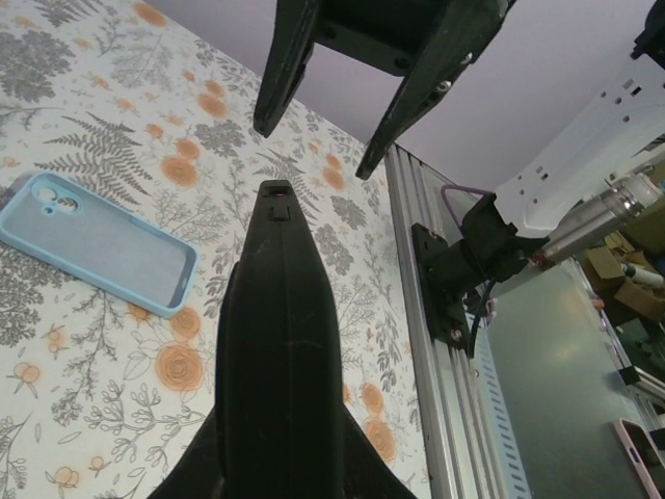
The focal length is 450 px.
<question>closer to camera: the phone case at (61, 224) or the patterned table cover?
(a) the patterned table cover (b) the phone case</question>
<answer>(a) the patterned table cover</answer>
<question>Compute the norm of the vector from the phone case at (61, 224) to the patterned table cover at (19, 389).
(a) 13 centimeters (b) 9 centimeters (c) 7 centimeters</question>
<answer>(a) 13 centimeters</answer>
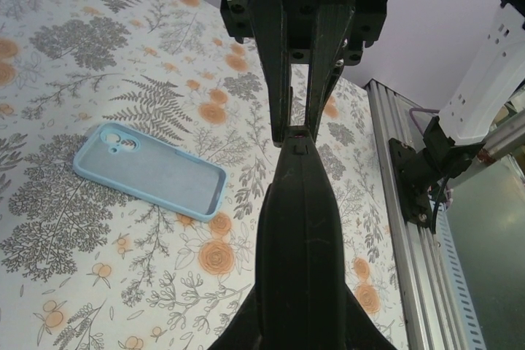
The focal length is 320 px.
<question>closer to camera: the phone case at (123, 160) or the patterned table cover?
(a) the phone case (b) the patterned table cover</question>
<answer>(b) the patterned table cover</answer>
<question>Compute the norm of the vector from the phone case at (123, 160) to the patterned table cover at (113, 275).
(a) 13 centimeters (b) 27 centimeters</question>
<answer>(a) 13 centimeters</answer>
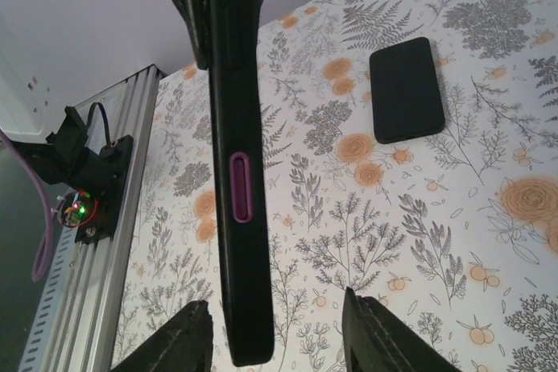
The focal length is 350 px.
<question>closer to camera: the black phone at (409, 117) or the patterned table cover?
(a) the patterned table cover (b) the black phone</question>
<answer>(a) the patterned table cover</answer>
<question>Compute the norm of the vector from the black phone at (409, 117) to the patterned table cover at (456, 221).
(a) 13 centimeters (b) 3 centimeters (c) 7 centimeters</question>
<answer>(a) 13 centimeters</answer>
